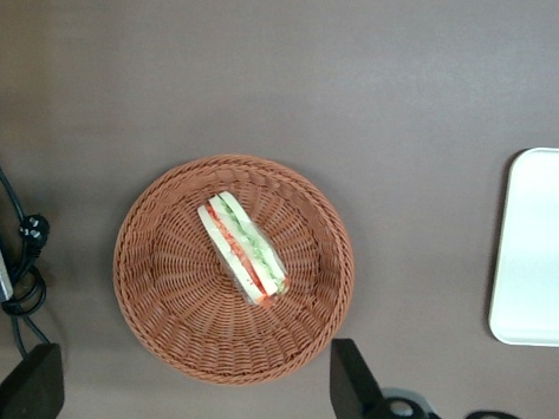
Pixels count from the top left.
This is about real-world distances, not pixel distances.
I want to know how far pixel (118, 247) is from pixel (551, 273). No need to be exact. Around 56 centimeters, point to point.
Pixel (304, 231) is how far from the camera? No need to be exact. It's 59 centimeters away.
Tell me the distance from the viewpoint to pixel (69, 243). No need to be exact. Approximately 60 centimeters.
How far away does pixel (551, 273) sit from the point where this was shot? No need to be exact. I'd say 62 centimeters.
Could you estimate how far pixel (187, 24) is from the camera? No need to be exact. Maybe 55 centimeters.
